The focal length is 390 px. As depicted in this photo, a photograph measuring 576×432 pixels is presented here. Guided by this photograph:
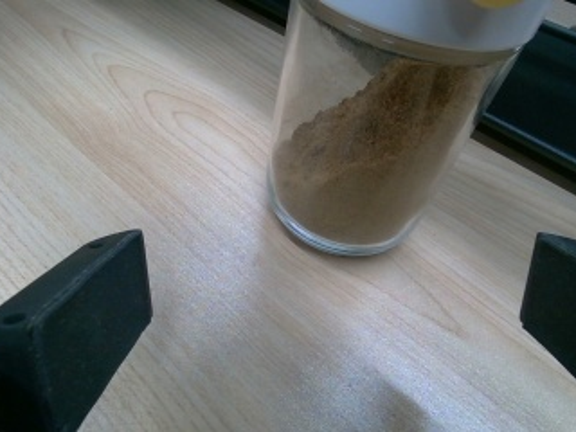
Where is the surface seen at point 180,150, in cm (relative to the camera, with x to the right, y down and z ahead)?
(-5.4, -3.3, 20.0)

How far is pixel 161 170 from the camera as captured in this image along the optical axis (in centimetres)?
19.0

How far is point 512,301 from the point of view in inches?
6.30

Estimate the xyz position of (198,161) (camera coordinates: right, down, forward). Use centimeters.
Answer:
(-4.4, -2.7, 19.7)

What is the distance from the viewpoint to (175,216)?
0.173 meters

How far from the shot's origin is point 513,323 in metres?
0.153

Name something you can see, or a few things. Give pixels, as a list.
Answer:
- white-lidded jar (369, 135)

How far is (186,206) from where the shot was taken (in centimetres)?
17.8

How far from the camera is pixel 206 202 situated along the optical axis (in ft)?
0.593

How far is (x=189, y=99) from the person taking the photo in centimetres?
22.6

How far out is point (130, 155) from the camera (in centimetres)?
19.3
